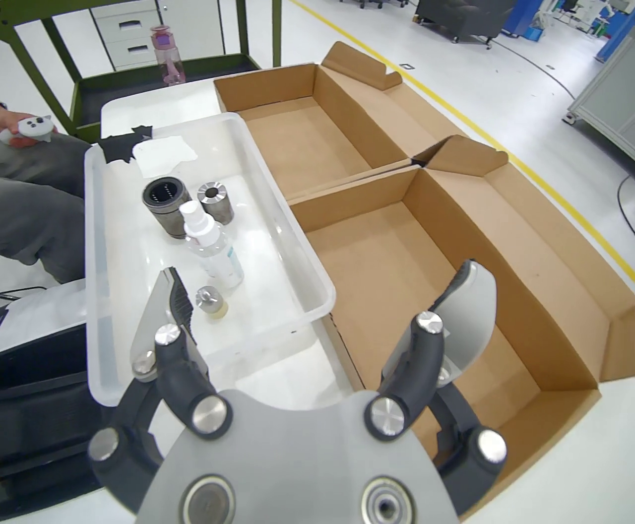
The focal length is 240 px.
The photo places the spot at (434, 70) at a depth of 211.9 cm.
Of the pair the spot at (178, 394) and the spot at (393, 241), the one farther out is the spot at (393, 241).
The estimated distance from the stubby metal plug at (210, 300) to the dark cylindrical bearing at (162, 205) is 13.1 cm.
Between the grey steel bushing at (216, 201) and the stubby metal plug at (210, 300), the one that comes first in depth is the stubby metal plug.
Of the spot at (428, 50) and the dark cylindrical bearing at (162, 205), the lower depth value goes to the dark cylindrical bearing at (162, 205).
